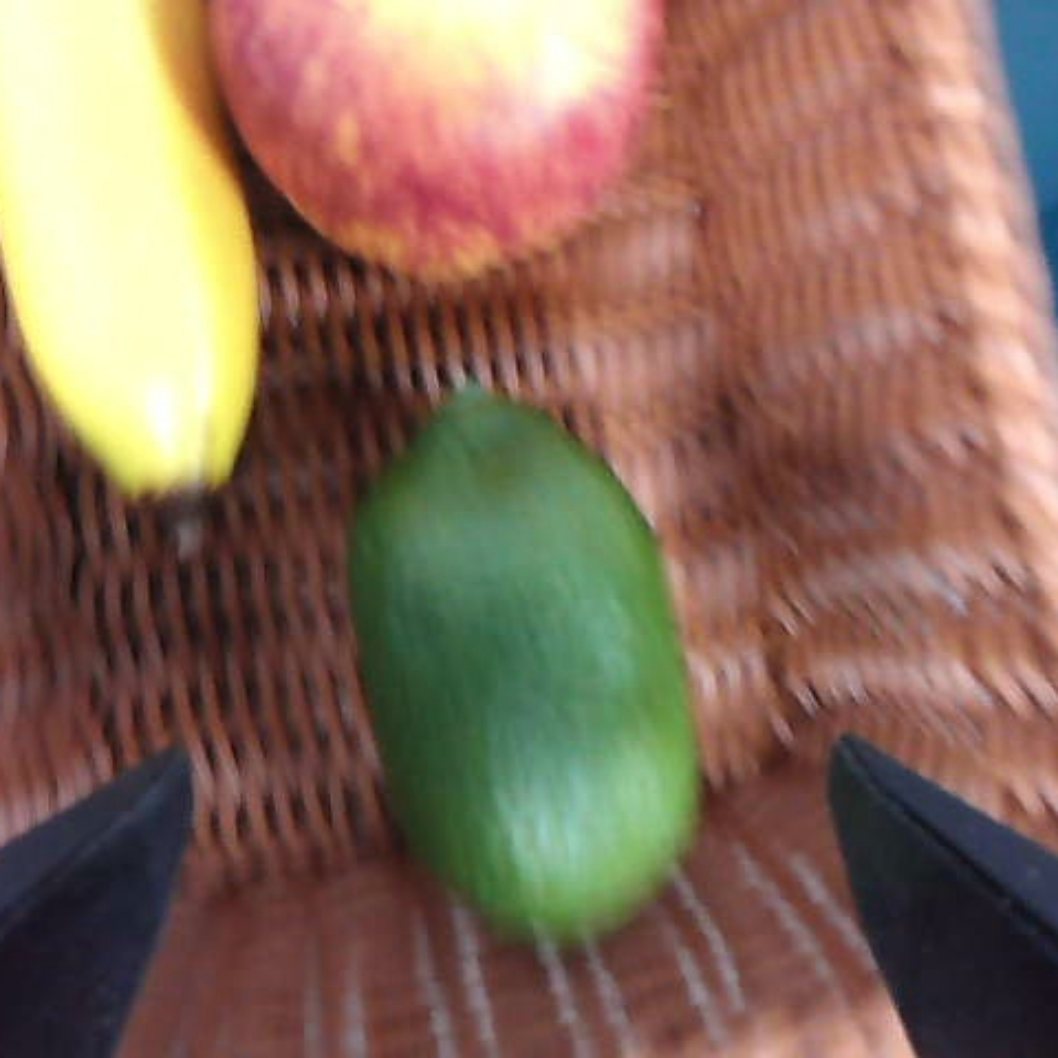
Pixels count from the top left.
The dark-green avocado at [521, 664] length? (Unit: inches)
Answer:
3.5 in
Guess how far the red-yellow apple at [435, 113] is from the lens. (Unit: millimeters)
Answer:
140 mm
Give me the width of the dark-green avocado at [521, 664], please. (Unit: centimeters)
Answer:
5.0 cm
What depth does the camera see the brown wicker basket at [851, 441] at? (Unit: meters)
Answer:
0.178 m
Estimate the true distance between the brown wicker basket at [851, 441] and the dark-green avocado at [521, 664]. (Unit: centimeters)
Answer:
7.7 cm
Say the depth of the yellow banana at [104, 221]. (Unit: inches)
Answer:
6.0 in
